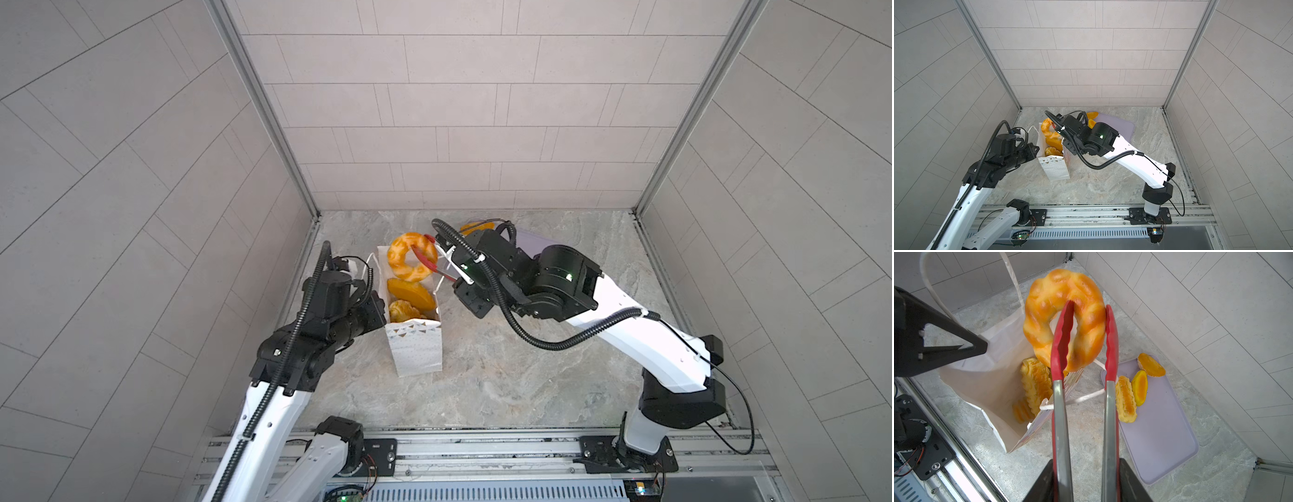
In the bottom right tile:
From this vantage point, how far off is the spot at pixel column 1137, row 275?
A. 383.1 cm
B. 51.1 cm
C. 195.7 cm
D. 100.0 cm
B.
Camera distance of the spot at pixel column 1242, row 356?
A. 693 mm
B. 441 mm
B.
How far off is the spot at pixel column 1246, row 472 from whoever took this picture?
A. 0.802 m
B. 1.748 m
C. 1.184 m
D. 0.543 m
D.
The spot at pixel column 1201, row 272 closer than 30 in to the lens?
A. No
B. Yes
B.
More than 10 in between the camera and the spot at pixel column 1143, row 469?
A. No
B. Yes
B.
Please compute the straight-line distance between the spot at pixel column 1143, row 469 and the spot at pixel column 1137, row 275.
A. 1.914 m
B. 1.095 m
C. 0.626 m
C.
